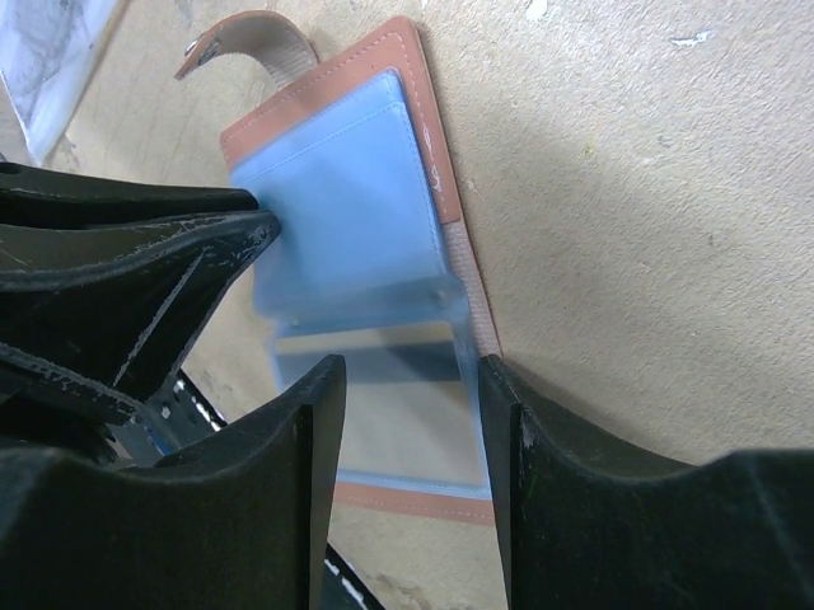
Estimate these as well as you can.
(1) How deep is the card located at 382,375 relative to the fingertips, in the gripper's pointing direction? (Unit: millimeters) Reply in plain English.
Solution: The forward offset of the card located at 382,375 from the gripper's fingertips along the tool axis is 13mm.
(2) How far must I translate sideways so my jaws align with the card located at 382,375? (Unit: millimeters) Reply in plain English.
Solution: The arm's lateral step to align the jaws with the card located at 382,375 is 11mm left.
